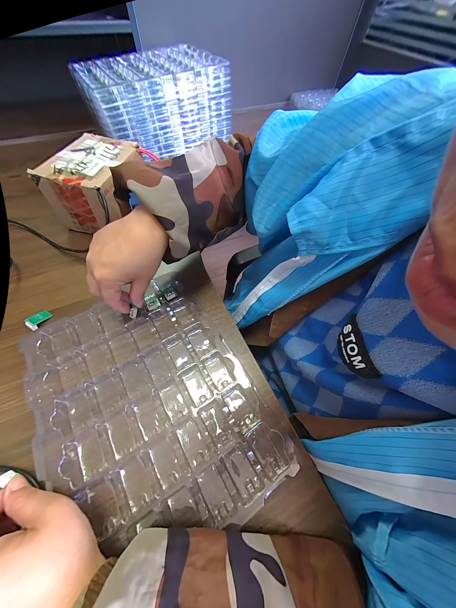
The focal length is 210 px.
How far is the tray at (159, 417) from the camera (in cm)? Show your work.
Endpoints: (98, 303), (210, 527)
Real size: about 27.9 cm
Size in the image = sqrt((210 - 98)^2 + (527 - 303)^2) = 250 px
Depth = focal length * real size / size in the image = 210 * 27.9 / 250 = 23.4 cm
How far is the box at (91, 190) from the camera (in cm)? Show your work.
Endpoints: (49, 203), (138, 146)
Real size: about 18.1 cm
Size in the image = sqrt((138 - 49)^2 + (203 - 146)^2) = 106 px
Depth = focal length * real size / size in the image = 210 * 18.1 / 106 = 35.9 cm
